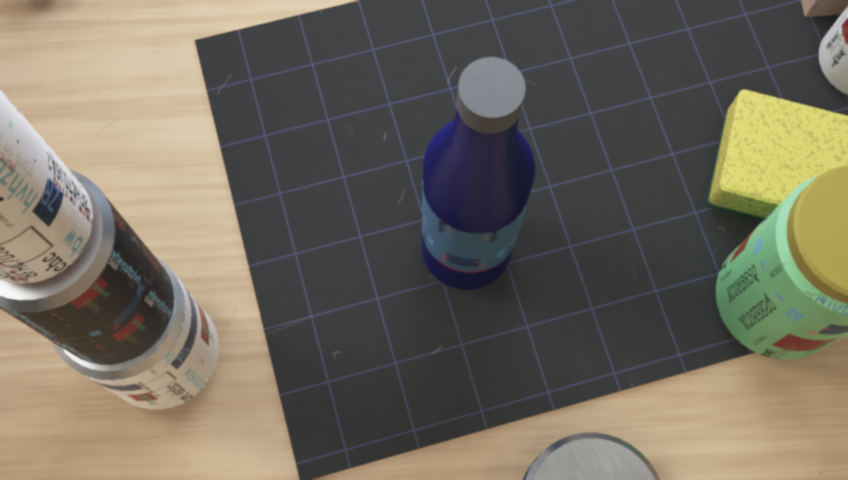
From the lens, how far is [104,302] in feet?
1.473

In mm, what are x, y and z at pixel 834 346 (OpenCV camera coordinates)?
(265, 69, 654)

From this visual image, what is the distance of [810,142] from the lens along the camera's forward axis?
0.659 m

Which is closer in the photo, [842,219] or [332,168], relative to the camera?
[842,219]

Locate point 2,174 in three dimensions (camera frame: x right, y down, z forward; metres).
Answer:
(-0.142, -0.022, 0.341)

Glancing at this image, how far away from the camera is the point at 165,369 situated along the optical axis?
0.557m

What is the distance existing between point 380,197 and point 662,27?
9.39 inches

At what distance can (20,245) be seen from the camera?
0.381 m

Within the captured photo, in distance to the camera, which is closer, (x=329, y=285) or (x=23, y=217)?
(x=23, y=217)

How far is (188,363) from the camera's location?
58.3 centimetres

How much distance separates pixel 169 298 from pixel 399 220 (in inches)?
7.54

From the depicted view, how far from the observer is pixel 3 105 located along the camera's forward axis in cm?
33.6

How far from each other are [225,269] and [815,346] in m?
0.373

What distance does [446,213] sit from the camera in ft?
1.765

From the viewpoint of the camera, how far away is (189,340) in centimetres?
56.7

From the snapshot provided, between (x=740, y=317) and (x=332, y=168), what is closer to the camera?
(x=740, y=317)

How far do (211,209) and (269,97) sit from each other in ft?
0.293
